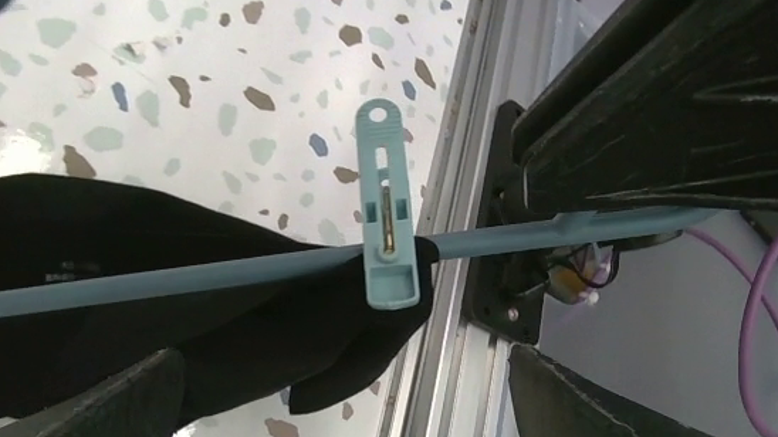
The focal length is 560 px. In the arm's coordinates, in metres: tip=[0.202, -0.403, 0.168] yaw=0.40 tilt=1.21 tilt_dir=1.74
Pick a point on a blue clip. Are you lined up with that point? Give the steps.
Blue clip: at (388, 224)
Spot straight below the gripper: (191, 392)
Offset right in the picture: about -0.003 m
Offset up in the picture: about 0.028 m
Picture right, in the arm's axes = (cos(yaw), sin(yaw)) = (cos(0.40), sin(0.40)) = (0.921, 0.389)
Picture up, in the arm's axes = (-sin(yaw), cos(yaw)) = (-0.389, 0.921)
Move = offset right * picture right + offset up * picture up = -0.003 * (0.921, 0.389) + 0.028 * (-0.389, 0.921) = (-0.014, 0.025) m
Target = tip + move = (0.202, -0.403) + (-0.014, 0.025) = (0.188, -0.378) m
Length of the move = sqrt((-0.014)^2 + 0.025^2) = 0.029 m
Lined up (within 0.02 m)? 0.029 >= 0.02, so no
